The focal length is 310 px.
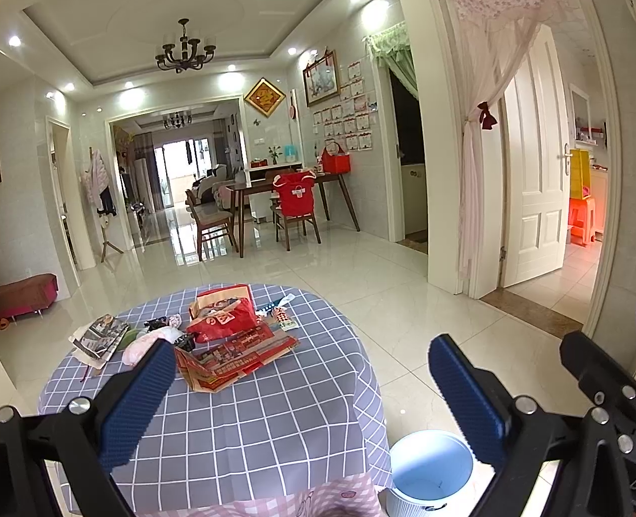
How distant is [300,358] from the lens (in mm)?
413

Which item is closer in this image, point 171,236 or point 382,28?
point 382,28

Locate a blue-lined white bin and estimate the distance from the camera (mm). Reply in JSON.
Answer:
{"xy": [429, 477], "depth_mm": 705}

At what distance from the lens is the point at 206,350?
444 mm

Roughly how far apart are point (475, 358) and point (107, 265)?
158.34 inches

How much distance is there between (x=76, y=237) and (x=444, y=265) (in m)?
4.09

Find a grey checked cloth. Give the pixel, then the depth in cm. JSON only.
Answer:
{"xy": [248, 429], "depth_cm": 29.3}

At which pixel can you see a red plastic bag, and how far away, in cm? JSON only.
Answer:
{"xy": [226, 321], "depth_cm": 45.7}

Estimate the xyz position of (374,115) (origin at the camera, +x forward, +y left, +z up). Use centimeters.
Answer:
(270.0, -55.0, 135.9)

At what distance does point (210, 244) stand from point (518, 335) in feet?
10.89

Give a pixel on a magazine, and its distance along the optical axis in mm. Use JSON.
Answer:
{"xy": [100, 341], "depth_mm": 423}

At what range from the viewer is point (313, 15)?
2.45 metres

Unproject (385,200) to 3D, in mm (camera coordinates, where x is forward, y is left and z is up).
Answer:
(2921, -657, 565)

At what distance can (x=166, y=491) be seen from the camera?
205 millimetres

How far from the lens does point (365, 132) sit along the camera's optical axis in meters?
2.89

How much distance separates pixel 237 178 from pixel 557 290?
4.30m

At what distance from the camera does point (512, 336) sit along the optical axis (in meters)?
1.34

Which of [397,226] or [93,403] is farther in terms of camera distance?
[397,226]

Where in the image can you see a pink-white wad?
[143,346]

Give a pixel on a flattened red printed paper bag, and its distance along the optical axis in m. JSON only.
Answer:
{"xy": [238, 359], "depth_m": 0.399}

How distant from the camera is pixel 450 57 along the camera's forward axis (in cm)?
138.5

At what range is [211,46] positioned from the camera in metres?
2.35
